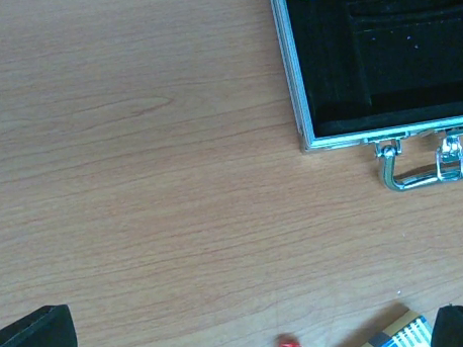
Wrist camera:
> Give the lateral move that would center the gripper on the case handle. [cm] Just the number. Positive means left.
-14.4
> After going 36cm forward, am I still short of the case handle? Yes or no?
No.
